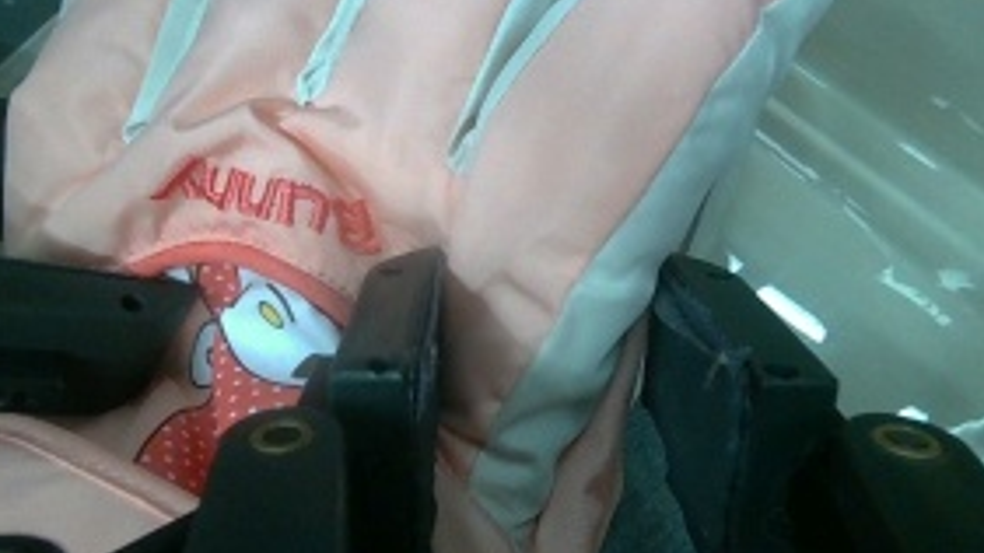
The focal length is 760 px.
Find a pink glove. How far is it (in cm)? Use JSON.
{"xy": [365, 68], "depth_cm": 9.9}
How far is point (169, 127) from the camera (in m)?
0.10
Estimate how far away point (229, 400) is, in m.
0.09
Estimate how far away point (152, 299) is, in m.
0.09
